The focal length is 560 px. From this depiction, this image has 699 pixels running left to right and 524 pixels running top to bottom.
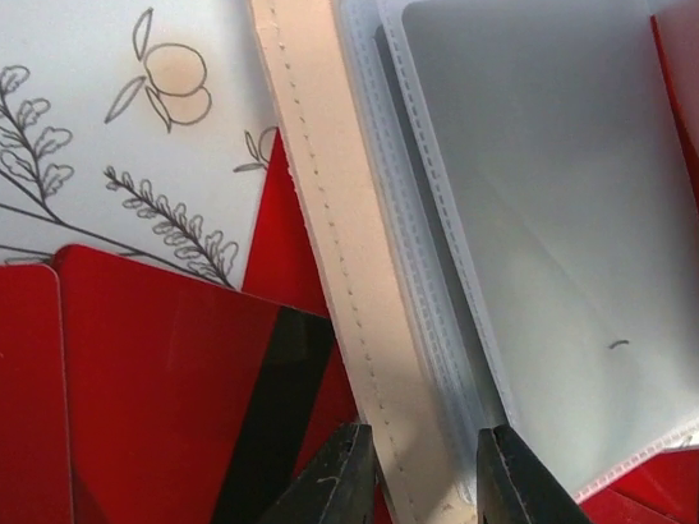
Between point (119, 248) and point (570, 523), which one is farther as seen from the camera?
point (119, 248)

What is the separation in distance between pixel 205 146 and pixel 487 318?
0.057 metres

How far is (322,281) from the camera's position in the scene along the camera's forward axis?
0.311ft

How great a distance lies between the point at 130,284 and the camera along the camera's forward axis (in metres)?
0.094

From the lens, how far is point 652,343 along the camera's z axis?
4.33 inches

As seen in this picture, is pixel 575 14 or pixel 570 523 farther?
pixel 575 14

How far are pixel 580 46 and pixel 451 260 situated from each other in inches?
1.96

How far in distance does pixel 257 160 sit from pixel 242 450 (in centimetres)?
5.0

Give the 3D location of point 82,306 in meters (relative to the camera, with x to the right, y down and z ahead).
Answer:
(-0.042, 0.007, 0.093)

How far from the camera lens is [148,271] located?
0.311 ft

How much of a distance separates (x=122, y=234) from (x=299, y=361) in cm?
3.6

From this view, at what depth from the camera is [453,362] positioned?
9.7 cm

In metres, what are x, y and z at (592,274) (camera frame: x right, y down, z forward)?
(0.048, 0.002, 0.104)

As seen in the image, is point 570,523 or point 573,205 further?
point 573,205

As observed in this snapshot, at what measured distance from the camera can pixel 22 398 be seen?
0.091 metres

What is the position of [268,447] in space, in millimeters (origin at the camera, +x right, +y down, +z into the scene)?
(-14, 32, 98)

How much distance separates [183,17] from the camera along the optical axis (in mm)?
95

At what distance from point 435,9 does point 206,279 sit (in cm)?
6.0

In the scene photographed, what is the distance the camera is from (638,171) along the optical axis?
0.352ft

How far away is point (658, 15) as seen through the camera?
107mm
